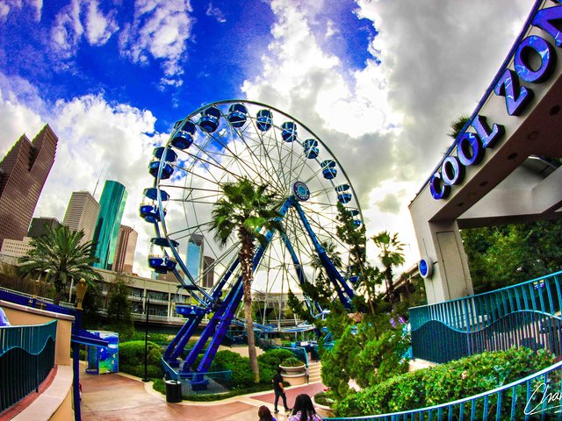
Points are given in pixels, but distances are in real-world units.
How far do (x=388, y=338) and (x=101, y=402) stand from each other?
454 inches

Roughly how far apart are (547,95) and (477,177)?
8.61ft

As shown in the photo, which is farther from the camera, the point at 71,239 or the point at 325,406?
the point at 71,239

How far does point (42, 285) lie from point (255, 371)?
91.5 ft

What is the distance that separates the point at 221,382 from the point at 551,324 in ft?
50.2

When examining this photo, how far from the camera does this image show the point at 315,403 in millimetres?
11535

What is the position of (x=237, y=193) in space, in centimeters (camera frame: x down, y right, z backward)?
(-95, -239, -1960)

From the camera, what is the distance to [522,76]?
242 inches

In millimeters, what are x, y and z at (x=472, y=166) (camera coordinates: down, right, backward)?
(-1028, 4449, -8122)

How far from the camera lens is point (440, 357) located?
898 centimetres

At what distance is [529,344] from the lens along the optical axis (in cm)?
592

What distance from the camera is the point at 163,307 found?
73.1m

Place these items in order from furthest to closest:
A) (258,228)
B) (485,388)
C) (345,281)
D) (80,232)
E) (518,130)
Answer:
(80,232) → (345,281) → (258,228) → (518,130) → (485,388)

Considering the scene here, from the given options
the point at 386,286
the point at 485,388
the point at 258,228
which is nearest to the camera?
the point at 485,388

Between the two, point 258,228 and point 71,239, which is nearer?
point 258,228

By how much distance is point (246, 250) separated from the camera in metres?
19.9

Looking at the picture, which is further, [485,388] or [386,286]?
[386,286]

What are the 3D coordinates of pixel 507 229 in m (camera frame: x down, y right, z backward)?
(1.14, 13.68, -21.15)

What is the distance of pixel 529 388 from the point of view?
3351 mm

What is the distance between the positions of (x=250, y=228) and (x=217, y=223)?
6.13ft

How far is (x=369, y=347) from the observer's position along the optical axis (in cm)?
777

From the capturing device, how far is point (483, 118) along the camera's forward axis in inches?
297

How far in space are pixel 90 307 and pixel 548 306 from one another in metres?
39.3
